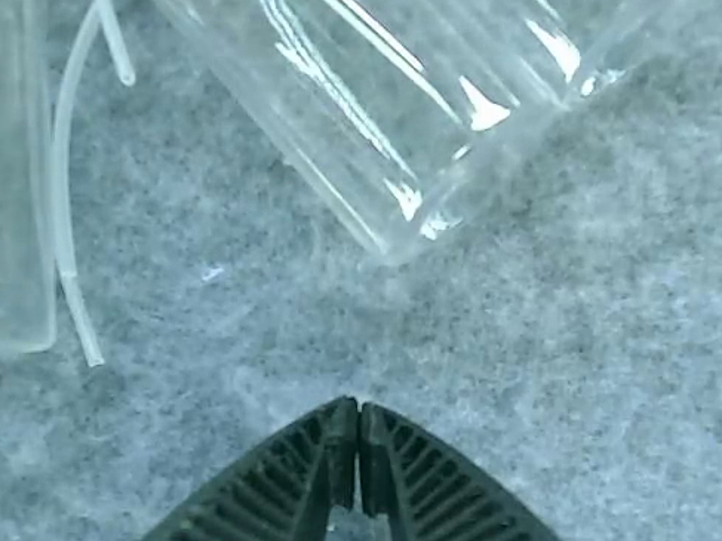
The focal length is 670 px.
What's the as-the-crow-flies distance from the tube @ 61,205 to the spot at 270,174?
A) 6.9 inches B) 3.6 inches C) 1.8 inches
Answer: C
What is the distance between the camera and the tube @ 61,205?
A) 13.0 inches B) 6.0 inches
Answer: B
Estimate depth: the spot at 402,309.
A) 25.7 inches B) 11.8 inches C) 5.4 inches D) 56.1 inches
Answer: C
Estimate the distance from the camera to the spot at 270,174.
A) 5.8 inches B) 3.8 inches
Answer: A
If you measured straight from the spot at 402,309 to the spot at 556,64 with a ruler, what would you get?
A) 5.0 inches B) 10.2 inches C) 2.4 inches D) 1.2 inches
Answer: C
